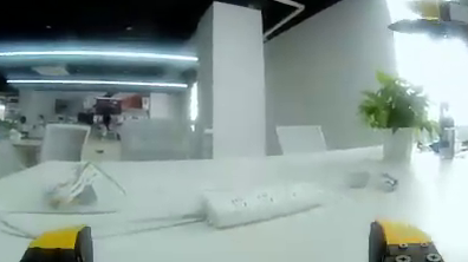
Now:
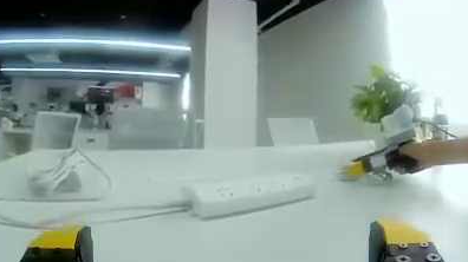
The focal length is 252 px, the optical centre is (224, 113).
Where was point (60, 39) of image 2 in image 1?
[67, 51]
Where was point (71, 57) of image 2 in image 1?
[78, 68]
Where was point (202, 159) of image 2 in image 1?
[213, 169]
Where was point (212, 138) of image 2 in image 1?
[221, 148]
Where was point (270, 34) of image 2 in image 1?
[275, 42]
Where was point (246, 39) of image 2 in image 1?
[252, 48]
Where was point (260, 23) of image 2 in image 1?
[266, 31]
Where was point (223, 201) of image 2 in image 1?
[237, 211]
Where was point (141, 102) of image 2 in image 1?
[149, 112]
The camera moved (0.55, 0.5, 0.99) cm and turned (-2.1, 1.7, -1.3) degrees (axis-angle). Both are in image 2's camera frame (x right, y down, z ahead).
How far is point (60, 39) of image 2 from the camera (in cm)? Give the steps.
Match in image 1: (67, 51)
Lens distortion: too large to triangulate
Depth ≈ 372.0 cm
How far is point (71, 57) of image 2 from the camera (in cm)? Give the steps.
Match in image 1: (78, 68)
Lens distortion: too large to triangulate
Depth ≈ 405.2 cm
